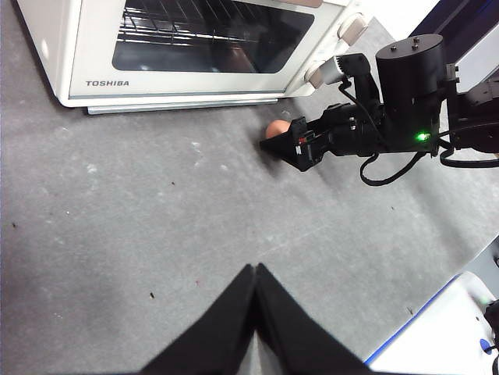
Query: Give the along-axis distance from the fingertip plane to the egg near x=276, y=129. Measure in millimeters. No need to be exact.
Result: 373
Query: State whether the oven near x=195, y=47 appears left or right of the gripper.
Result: left
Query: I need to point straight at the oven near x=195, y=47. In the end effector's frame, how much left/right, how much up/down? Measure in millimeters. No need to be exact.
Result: left by 63; up by 79
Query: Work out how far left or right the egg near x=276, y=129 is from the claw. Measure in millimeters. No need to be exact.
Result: right by 27
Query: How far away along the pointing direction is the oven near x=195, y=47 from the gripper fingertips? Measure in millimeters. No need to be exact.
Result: 288
